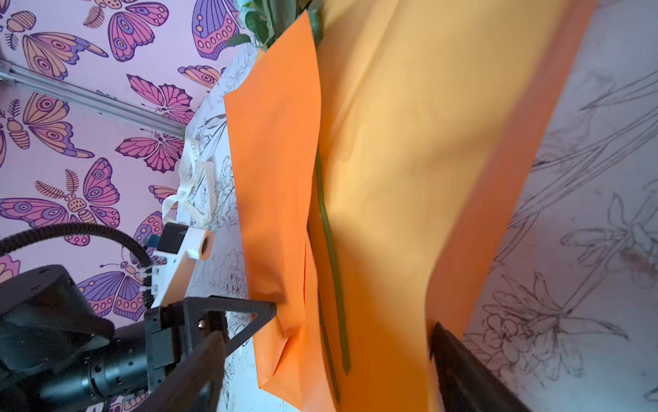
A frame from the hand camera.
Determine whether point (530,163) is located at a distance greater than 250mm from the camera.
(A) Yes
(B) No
(B) No
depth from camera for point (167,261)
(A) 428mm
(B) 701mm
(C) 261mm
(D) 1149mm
(C) 261mm
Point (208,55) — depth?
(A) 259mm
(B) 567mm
(B) 567mm
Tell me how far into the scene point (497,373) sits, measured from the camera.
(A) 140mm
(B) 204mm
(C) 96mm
(A) 140mm
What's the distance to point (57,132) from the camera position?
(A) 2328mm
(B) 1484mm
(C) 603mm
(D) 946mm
(C) 603mm
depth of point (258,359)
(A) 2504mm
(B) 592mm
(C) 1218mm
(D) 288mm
(D) 288mm
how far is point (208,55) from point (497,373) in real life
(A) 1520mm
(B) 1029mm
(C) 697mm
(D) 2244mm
(C) 697mm
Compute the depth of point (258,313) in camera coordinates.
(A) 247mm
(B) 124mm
(A) 247mm
